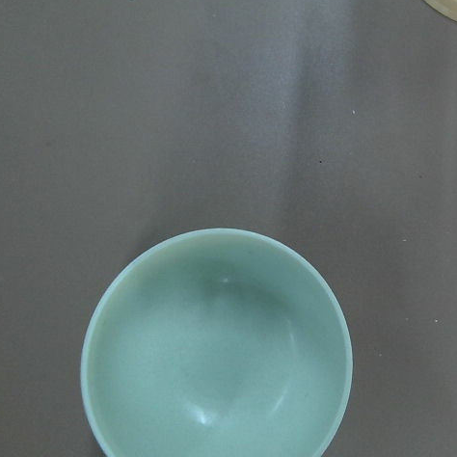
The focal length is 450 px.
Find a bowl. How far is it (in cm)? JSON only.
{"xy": [218, 350], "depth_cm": 27.4}
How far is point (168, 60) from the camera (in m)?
0.32
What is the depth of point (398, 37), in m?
0.33
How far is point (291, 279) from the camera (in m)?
0.25
